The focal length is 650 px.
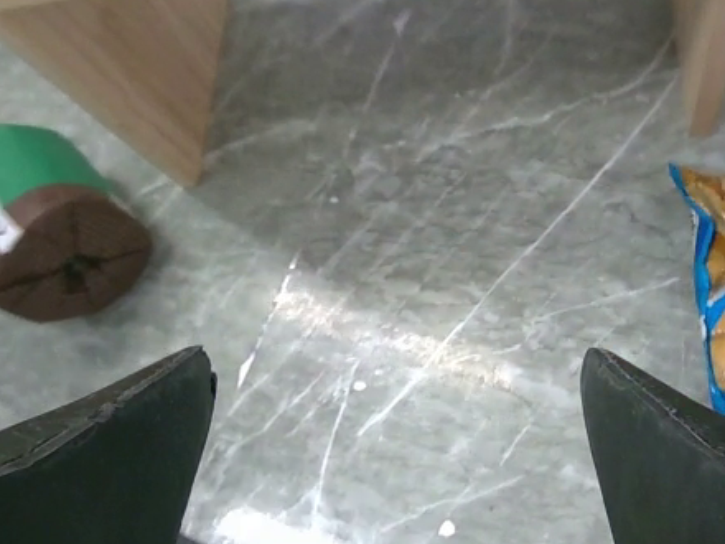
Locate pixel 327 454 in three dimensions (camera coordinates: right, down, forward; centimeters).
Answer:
(-2.3, 11.9, 42.5)

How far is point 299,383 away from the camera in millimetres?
449

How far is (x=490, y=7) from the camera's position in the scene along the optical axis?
50.6 cm

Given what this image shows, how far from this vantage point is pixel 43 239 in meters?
0.440

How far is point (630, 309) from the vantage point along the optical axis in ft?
1.283

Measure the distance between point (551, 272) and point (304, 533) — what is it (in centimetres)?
23.1

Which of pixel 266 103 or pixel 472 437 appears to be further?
pixel 266 103

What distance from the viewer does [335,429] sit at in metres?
0.429

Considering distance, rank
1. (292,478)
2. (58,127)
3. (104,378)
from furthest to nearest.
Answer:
(58,127), (104,378), (292,478)

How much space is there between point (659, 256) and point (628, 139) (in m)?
0.088

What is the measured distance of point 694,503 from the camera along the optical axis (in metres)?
0.084

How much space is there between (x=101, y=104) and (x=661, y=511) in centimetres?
43.1

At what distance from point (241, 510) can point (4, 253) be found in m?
0.225

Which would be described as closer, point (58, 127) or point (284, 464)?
point (284, 464)

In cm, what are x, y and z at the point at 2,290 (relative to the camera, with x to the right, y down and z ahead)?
(-23.7, 1.3, 44.6)

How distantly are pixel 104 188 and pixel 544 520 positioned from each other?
14.84 inches

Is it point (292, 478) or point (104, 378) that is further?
point (104, 378)

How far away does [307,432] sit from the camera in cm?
43.5

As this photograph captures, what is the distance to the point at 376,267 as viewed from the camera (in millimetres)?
460

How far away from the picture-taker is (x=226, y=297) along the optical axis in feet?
1.617

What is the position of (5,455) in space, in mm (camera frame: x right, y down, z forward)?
(-47, 24, 88)

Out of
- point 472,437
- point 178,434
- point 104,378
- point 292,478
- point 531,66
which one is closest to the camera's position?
point 178,434

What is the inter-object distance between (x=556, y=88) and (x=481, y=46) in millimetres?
71
